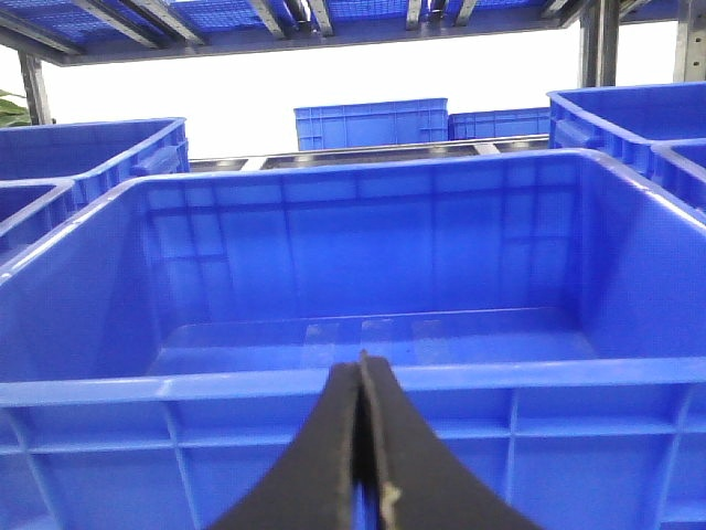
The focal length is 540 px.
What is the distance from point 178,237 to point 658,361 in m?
0.429

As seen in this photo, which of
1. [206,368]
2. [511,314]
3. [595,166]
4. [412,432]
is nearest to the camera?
[412,432]

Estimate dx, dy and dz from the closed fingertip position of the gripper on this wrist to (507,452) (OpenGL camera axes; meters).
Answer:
(0.062, -0.050, -0.109)

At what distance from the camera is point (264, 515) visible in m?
0.064

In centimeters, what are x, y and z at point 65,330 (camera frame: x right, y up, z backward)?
(-19.5, -5.4, -37.6)

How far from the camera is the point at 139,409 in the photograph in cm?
22.1

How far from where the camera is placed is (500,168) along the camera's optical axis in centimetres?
48.9

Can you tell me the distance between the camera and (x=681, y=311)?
1.117ft

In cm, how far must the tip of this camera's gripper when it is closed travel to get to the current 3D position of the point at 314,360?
39.0

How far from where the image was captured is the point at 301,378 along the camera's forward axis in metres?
0.218

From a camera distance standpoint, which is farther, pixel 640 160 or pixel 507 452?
pixel 640 160

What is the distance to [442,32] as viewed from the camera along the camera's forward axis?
1995mm

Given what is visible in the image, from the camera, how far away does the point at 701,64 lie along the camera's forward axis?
1.261 meters

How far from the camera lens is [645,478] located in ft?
0.755

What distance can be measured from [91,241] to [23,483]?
8.56 inches

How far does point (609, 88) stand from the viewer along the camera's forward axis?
782mm

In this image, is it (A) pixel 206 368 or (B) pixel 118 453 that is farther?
(A) pixel 206 368

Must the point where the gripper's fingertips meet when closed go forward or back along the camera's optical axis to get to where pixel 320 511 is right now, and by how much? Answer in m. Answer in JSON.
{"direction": "back", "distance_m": 0.052}

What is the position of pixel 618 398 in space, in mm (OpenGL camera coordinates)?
(104, -57, -213)

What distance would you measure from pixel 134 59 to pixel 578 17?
161.2cm

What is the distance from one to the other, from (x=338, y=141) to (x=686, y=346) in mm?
1277

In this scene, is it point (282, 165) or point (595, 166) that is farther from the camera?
point (282, 165)

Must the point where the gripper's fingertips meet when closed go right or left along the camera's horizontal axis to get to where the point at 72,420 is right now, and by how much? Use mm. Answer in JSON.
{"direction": "left", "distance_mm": 117}

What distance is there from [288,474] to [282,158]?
114.0cm

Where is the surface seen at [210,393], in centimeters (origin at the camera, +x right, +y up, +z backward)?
(-5.5, -5.5, -21.4)

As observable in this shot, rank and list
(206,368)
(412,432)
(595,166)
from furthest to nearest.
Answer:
(206,368)
(595,166)
(412,432)

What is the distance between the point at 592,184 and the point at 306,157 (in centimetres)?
78.8
